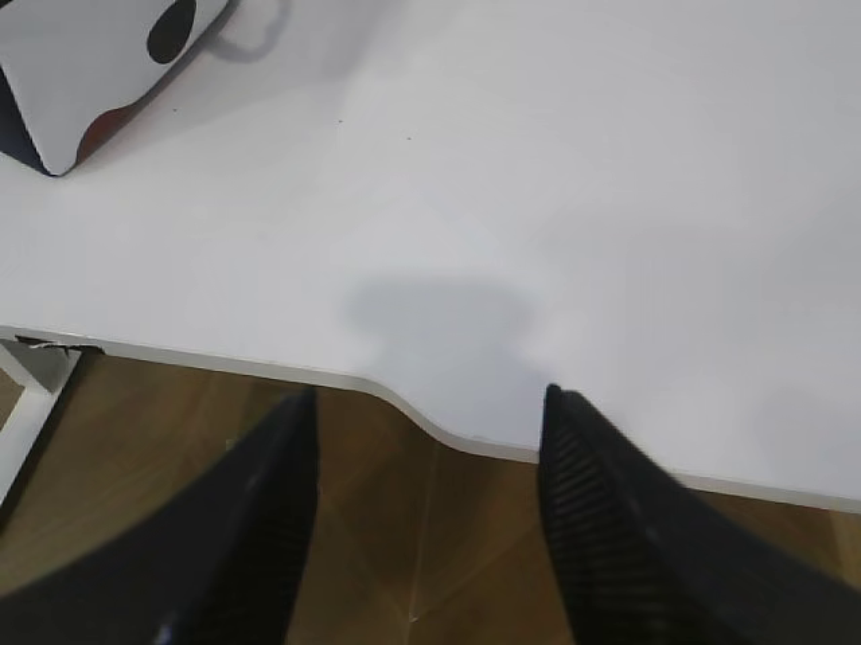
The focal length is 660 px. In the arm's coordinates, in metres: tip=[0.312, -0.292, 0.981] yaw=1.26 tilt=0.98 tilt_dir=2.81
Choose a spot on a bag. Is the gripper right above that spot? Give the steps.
Bag: pixel (78, 59)
Where the gripper would land: (405, 596)
Offset right in the image ~ -0.186 m
Offset up in the image ~ 0.273 m
Image right, in the arm's axes = (cos(yaw), sin(yaw)) = (cos(1.26), sin(1.26)) = (0.306, 0.952)
Image up, in the arm's axes = (-sin(yaw), cos(yaw)) = (-0.952, 0.306)
Move = offset right * image right + offset up * image up = -0.186 * (0.306, 0.952) + 0.273 * (-0.952, 0.306) = (-0.317, -0.094) m
New position = tip + move = (0.312, -0.292) + (-0.317, -0.094) = (-0.005, -0.386) m
Distance to move = sqrt((-0.317)**2 + (-0.094)**2) = 0.331 m
Lined up (within 0.02 m)? 0.331 >= 0.02, so no
